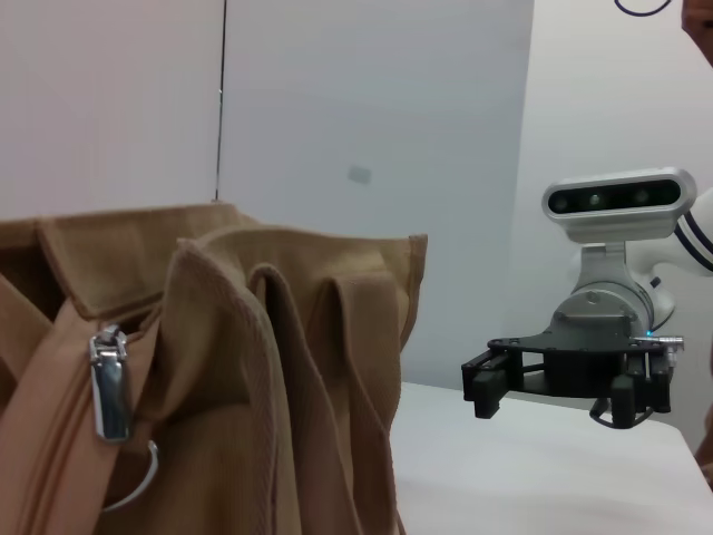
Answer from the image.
**By what amount is point (485, 307) deeper than point (637, 493)? Tell me briefly.**
Point (485, 307) sits 260mm further back.

**So how far away from us is point (111, 235) in this picture? Tell me briefly.**
The depth is 242mm.

**Estimate the true distance between point (485, 307) and point (111, 235). Tell me briefly.**
Somewhere around 738mm.

**Tell me how far into the scene point (494, 300) sits, measured from the camera. Tell me briefly.**
About 924mm from the camera.

**Depth of point (88, 87) from the viewer? Tell me briefly.**
I'd estimate 678mm.

